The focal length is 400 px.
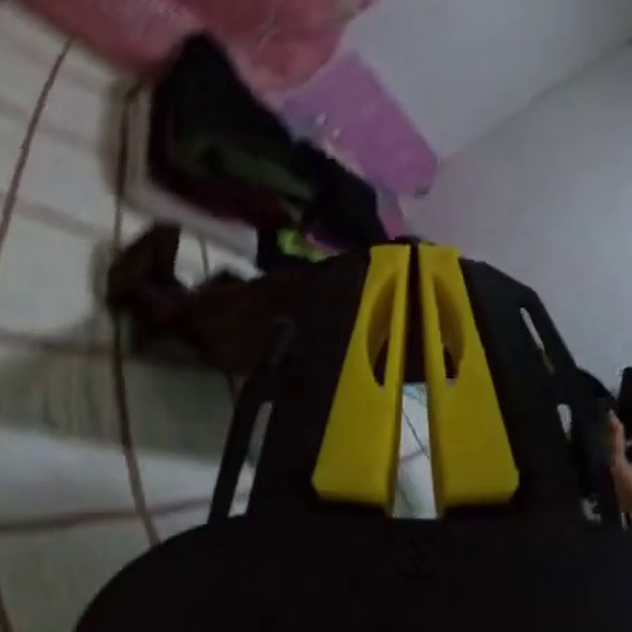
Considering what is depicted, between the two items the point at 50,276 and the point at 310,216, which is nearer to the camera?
the point at 50,276

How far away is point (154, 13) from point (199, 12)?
0.357 feet

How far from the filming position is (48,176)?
589 mm

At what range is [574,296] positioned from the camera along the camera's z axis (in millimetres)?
2091

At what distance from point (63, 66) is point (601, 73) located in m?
3.169

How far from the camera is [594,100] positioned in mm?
2066

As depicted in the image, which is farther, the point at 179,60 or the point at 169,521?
the point at 179,60

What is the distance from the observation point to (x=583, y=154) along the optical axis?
211.2 centimetres

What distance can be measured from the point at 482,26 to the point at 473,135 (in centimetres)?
96.1

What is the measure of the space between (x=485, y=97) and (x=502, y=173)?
563 mm

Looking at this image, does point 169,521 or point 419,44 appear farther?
point 419,44

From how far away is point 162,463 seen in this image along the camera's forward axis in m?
0.502

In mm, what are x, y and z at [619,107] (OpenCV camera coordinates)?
(2039, -1396, 1943)

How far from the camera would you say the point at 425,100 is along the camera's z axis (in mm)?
2161

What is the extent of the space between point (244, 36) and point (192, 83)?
272 millimetres

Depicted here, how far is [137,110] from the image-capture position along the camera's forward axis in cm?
78.0

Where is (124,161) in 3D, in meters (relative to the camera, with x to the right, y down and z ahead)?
(-0.422, -0.309, 0.778)

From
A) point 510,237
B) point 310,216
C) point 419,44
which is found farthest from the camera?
point 510,237

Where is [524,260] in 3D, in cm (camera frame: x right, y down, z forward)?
(133.7, -33.6, 232.8)

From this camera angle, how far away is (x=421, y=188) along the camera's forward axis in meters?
2.891

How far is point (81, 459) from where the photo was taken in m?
0.411

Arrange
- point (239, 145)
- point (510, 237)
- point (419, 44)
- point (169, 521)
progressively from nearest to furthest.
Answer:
point (169, 521) < point (239, 145) < point (419, 44) < point (510, 237)

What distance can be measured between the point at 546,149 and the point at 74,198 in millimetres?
2767
